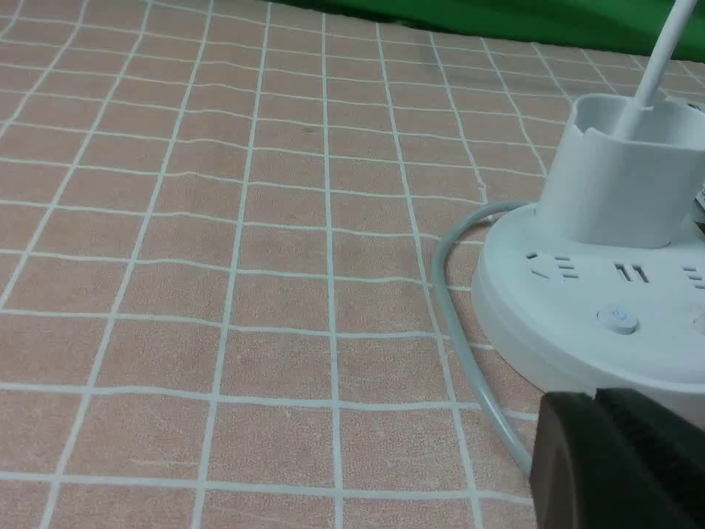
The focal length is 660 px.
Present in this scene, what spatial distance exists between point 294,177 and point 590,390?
0.692 feet

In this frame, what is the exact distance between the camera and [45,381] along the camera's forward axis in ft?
0.862

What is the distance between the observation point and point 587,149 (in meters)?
0.302

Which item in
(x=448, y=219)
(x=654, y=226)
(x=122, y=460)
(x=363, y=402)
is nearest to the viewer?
(x=122, y=460)

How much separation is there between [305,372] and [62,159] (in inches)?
8.26

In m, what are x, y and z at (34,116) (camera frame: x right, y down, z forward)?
(-0.202, -0.094, 0.420)

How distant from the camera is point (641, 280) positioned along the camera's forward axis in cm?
31.1

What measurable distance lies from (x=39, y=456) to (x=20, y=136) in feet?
0.774

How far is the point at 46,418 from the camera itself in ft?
0.819

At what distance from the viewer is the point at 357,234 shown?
14.37 inches

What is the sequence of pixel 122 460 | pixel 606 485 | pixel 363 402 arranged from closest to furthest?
pixel 606 485 → pixel 122 460 → pixel 363 402

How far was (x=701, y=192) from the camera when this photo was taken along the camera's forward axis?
405 millimetres

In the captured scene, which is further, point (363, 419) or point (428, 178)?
point (428, 178)

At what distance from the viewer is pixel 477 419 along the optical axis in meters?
0.275

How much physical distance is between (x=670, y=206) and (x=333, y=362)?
0.574ft

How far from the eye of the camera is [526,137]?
0.476 metres

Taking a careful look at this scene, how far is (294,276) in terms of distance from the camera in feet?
1.083

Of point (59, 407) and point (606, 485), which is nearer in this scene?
point (606, 485)

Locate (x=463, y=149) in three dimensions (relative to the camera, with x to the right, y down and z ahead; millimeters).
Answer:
(76, -78, 454)

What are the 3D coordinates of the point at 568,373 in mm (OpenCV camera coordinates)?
(89, 45, 277)

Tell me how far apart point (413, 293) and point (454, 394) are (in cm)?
6.4

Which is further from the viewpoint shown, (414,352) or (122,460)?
(414,352)

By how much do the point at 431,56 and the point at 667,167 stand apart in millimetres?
313
